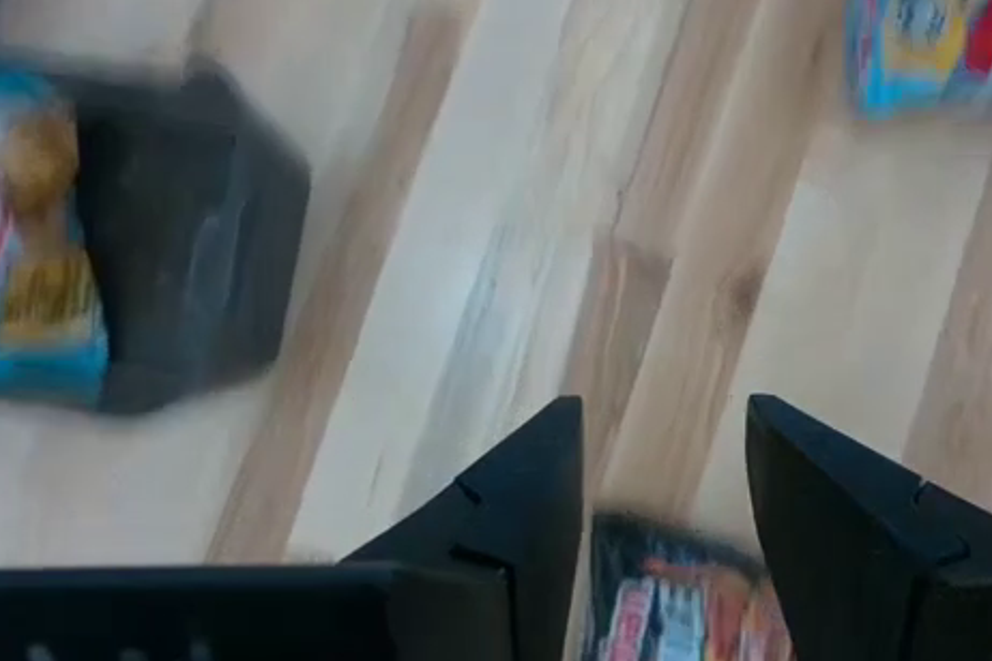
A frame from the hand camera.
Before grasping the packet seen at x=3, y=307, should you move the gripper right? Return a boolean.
false
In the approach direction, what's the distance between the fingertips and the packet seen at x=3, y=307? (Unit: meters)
approx. 0.17 meters
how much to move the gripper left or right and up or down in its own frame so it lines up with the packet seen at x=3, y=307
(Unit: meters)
0.26 meters left / 0.04 meters down
